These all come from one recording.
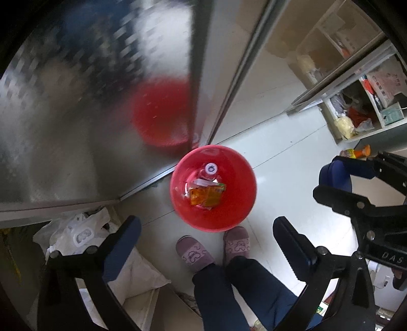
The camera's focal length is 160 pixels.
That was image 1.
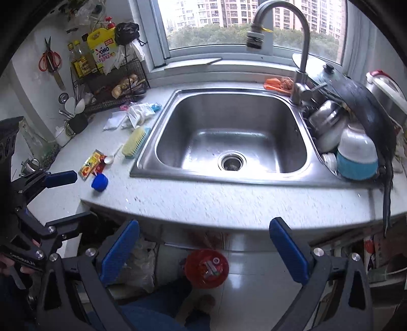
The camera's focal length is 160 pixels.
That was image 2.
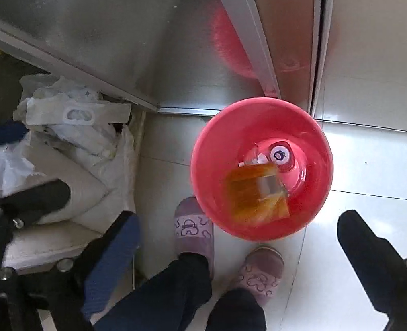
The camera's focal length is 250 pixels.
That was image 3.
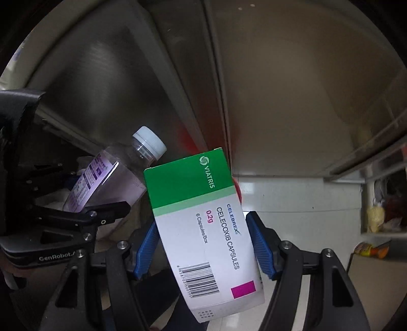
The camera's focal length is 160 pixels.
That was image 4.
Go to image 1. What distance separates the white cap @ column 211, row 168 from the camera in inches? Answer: It's about 18.3 in away.
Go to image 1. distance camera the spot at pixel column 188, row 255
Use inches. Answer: I'd estimate 19.4 in.
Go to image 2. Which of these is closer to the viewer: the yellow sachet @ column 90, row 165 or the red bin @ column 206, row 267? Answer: The yellow sachet sits closer.
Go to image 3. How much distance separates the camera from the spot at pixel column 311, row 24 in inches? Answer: About 6.1 in.
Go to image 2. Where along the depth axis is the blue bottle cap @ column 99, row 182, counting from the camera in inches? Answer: 12.0 in.
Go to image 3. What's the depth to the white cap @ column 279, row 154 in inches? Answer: Maybe 16.9 in.
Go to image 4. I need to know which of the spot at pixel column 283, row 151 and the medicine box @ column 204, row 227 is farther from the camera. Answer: Looks like the spot at pixel column 283, row 151.
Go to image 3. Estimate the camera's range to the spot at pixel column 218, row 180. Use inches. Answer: 17.4 in.
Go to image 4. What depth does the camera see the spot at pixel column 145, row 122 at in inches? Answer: Looks like 10.1 in.
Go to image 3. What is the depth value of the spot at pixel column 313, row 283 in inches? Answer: I'd estimate 19.5 in.
